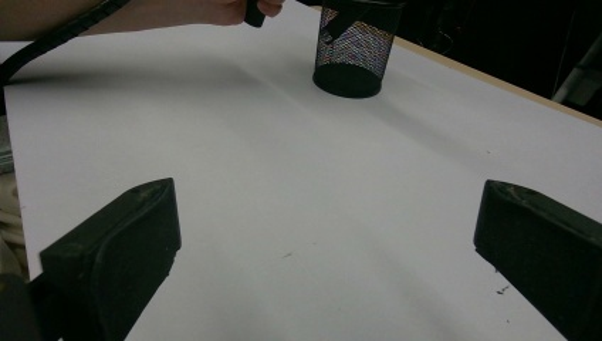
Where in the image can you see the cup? column 351, row 54
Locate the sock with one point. Can't see any sock.
